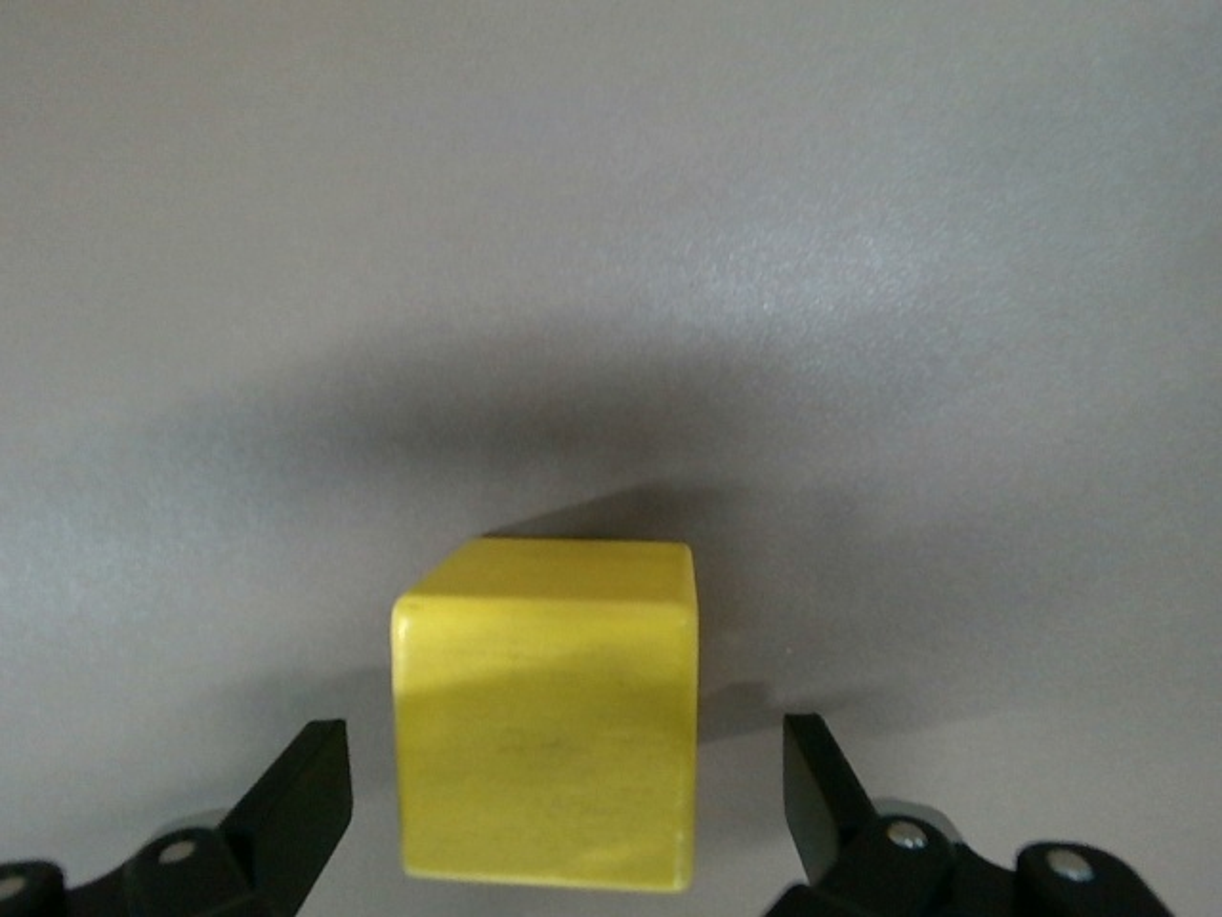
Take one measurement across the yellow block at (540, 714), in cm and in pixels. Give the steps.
True span ~ 5.3 cm
Edge pixels: (396, 714), (694, 714)
Apparent span = 694 - 396 = 298 px
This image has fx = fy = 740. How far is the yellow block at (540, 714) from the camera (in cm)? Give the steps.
Distance from the camera = focal length * true span / apparent span = 740 * 5.3 / 298 = 13.2 cm
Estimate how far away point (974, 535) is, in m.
0.166
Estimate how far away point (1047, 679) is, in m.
0.169
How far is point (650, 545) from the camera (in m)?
0.165
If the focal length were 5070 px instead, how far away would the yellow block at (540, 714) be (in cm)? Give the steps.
Distance from the camera = focal length * true span / apparent span = 5070 * 5.3 / 298 = 90.2 cm
